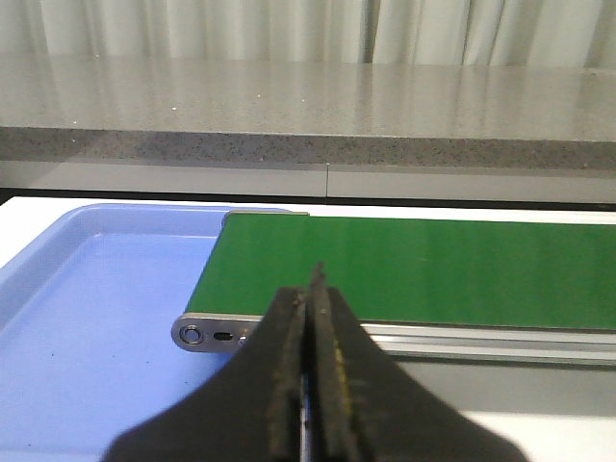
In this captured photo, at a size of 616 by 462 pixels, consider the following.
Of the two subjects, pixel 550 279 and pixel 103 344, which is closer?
pixel 550 279

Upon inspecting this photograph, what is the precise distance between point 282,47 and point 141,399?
0.974 metres

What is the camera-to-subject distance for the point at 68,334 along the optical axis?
0.382m

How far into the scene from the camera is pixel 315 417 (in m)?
0.083

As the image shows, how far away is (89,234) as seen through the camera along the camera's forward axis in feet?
1.730

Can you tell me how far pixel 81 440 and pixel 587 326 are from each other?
325 mm

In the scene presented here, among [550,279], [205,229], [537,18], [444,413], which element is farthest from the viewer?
[537,18]

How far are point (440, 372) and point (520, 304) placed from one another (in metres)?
0.083

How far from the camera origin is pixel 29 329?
0.386 meters

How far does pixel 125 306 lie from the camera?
1.366ft

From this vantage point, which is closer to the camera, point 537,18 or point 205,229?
point 205,229

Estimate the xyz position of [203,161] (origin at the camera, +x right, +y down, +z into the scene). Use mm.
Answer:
(-137, -63, 614)

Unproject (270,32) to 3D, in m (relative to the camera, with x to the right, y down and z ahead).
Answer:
(-0.090, -0.423, 1.129)

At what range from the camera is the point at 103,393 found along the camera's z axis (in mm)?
329

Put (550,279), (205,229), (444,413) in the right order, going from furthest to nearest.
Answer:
(205,229) > (550,279) > (444,413)

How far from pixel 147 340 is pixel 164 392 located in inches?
2.35

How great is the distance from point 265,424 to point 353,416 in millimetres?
13

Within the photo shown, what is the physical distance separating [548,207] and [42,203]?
65.5 centimetres

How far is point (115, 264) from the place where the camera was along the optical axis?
0.480 meters

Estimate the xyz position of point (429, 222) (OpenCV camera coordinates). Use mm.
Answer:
(110, 12, 428)

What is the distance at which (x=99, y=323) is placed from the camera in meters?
0.395

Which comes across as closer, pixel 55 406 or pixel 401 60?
pixel 55 406

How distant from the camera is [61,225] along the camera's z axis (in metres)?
0.492
